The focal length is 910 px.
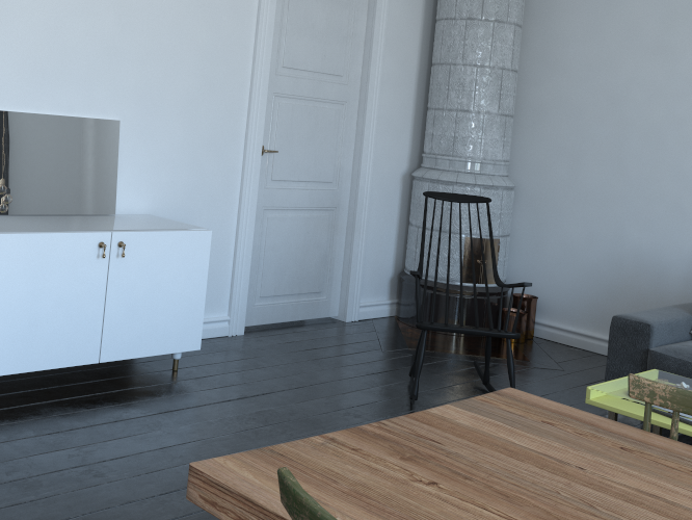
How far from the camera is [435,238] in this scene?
20.8ft

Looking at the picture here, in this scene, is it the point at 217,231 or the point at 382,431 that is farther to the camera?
the point at 217,231

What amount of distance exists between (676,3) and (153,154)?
3.44 metres

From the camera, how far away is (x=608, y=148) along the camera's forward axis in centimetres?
618

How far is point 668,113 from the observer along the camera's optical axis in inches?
232

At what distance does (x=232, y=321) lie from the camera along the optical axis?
18.4ft

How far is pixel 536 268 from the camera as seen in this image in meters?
6.60

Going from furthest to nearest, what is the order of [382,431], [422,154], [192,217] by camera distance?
[422,154] > [192,217] > [382,431]

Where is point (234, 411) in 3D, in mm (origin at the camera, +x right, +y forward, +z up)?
(-508, 4262, -672)

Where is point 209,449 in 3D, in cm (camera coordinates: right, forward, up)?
(-55, 376, -74)

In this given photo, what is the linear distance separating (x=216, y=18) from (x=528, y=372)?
2.75m

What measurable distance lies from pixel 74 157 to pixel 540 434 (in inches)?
127

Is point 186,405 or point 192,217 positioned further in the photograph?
point 192,217

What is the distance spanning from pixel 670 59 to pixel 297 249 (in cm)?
268

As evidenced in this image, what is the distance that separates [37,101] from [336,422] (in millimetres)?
2111

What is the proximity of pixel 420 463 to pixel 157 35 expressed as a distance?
3.63 m

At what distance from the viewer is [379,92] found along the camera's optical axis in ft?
20.5

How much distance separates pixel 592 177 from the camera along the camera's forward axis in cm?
627

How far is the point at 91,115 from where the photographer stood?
15.3 feet

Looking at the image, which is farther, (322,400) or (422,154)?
(422,154)

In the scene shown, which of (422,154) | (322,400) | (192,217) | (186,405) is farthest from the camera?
(422,154)

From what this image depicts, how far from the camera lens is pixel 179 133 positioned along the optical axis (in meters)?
5.09

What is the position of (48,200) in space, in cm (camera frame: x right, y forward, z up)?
(-149, 452, 29)
